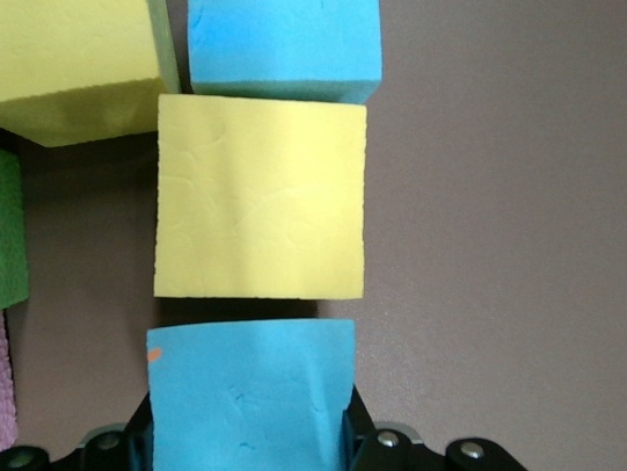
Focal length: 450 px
Query: Looking at the yellow block seen at (x=261, y=176), how wide is it (centimeters)?
Result: 6.0 cm
Query: Give an estimate of the distance between the yellow block seen at (x=261, y=176) and the light blue block seen at (x=250, y=397). In centimeters, please.
Result: 6.5 cm
Query: Range to the light blue block seen at (x=250, y=397) (centimeters)?
Result: 13.0 cm
